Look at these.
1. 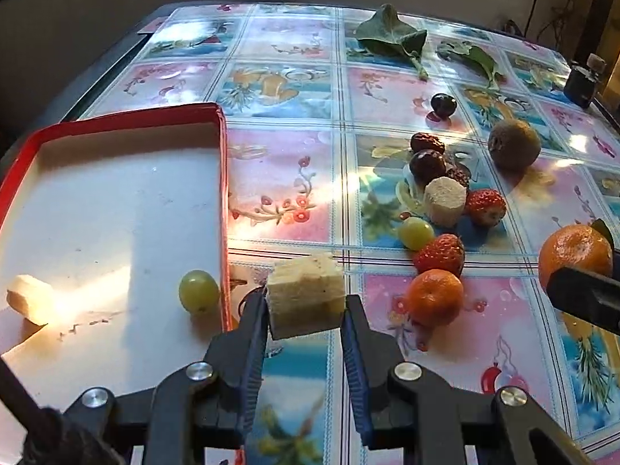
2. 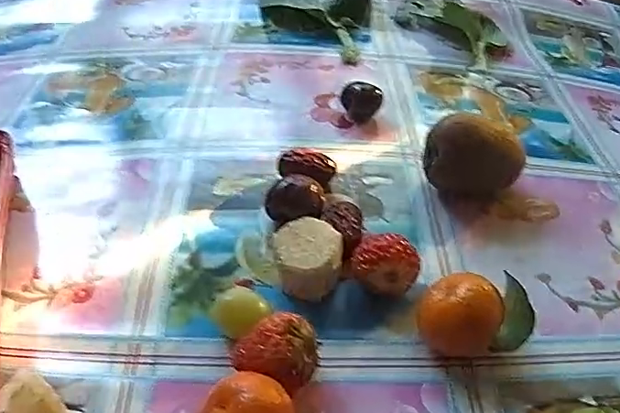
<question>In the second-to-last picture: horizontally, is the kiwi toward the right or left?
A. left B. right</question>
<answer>B</answer>
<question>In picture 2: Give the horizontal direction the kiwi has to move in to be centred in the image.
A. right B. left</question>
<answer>B</answer>
